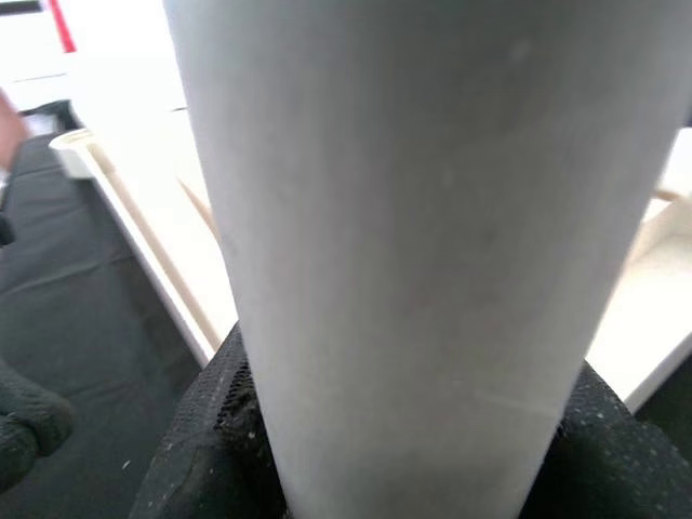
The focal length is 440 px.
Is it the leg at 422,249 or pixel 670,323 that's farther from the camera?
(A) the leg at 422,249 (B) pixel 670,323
B
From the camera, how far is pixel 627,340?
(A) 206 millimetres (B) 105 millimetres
A
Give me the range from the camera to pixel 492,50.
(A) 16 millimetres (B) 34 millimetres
B
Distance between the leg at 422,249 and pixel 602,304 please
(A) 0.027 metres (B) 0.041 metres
A
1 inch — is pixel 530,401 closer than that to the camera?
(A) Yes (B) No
B
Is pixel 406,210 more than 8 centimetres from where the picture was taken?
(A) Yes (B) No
B
